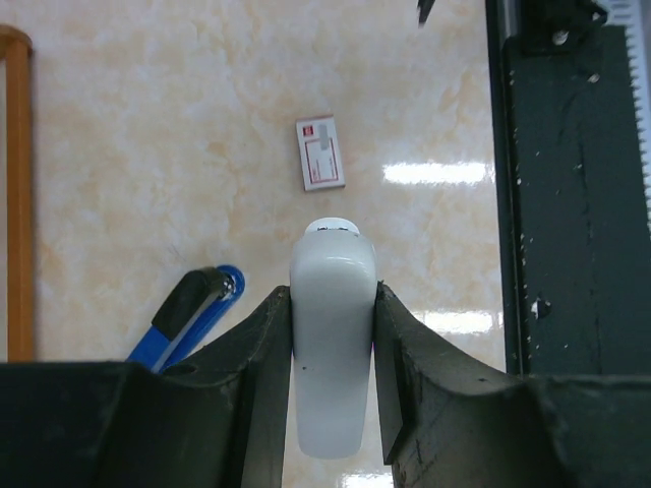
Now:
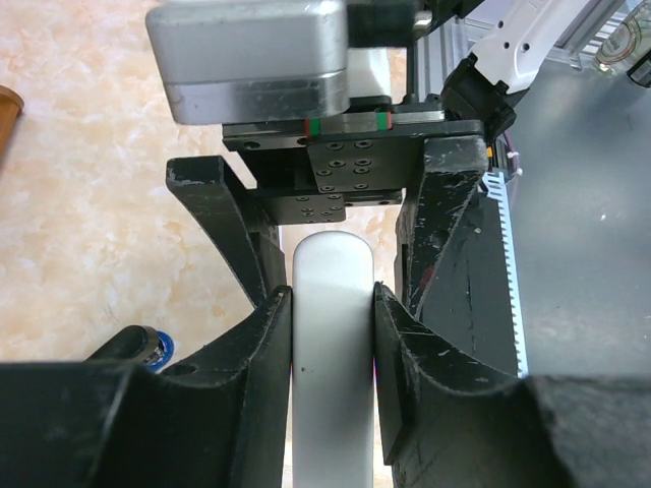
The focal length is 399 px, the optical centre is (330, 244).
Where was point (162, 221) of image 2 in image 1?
[203, 144]
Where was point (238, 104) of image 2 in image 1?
moved
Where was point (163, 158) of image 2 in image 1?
[187, 68]
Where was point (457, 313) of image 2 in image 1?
[566, 195]
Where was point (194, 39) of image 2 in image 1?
out of view
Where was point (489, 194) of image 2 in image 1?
[611, 19]
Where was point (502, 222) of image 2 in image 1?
[632, 57]
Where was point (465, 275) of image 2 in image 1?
[576, 143]
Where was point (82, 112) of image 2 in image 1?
[91, 33]
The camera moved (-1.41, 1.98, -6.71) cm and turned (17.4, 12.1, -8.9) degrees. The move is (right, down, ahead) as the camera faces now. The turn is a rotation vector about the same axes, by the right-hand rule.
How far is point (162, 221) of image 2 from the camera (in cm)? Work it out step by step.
Same point in image 1: (203, 144)
Lens distortion: small
Corrected for the turn = (203, 144) rotated by (-17.4, -12.1, 8.9) degrees = (118, 238)
Shift in x = 118 − 162 = -44 px
Pixels from centre = 118 − 330 = -212 px
Depth = (focal length × move right − pixels from centre × move ahead) / shift = (399 × (-1.41) − (-212) × (-6.71)) / (-44) = (-562.59 − 1422.52) / (-44) = -1985.11 / (-44) = 45.1 cm
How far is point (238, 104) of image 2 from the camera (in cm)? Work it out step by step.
Same point in image 1: it moved, so can't triangulate
Depth by eye ≈ 8.8 cm
